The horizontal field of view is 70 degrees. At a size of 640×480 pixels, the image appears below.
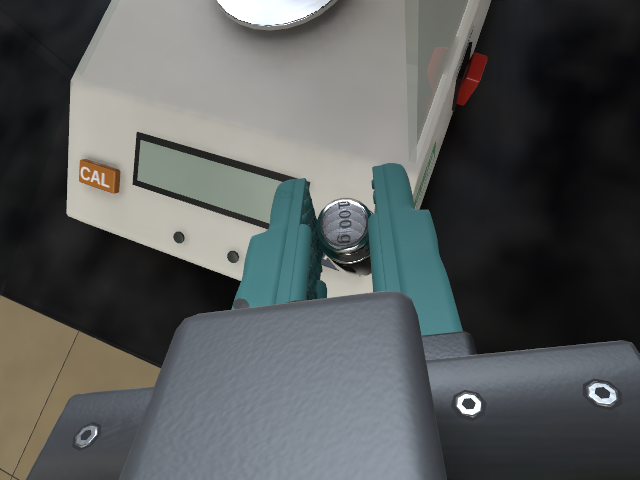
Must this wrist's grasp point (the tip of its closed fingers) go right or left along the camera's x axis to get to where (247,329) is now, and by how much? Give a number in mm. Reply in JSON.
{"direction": "left", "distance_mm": 18}

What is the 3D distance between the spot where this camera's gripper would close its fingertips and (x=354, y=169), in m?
0.087

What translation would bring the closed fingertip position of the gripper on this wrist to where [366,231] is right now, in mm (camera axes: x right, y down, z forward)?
(6, 9, -17)

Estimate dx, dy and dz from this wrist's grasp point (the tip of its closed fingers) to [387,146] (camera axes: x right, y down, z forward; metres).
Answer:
(0.026, -0.037, 0.079)

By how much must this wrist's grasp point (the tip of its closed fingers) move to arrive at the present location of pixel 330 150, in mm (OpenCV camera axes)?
(-3, -36, 85)

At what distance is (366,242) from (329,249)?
0.012 m

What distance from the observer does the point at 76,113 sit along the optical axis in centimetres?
29.6

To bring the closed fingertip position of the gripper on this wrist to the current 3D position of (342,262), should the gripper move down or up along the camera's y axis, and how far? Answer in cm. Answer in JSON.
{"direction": "down", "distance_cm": 1.9}

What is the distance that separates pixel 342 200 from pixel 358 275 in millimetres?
39

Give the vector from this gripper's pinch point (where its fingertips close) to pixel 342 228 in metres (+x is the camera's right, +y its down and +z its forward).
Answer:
(-0.002, 0.008, -0.015)

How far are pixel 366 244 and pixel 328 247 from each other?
1.2 cm

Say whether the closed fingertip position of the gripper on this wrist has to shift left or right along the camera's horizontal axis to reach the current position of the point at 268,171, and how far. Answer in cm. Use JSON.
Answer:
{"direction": "left", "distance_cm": 3.8}

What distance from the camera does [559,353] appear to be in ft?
0.225

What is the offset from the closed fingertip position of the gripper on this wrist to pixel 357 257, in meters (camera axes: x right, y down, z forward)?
(0.003, 0.018, -0.007)

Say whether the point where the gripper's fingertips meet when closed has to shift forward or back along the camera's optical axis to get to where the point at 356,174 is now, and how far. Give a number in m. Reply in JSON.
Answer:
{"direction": "forward", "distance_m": 0.083}

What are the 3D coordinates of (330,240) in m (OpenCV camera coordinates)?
(0.003, 0.000, 0.142)

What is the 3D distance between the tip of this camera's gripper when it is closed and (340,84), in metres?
0.120

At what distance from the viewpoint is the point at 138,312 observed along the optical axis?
0.324 meters

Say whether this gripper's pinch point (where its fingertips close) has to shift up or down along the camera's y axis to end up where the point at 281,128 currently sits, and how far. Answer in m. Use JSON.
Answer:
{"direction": "up", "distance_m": 0.050}

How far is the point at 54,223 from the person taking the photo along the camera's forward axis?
0.357 m
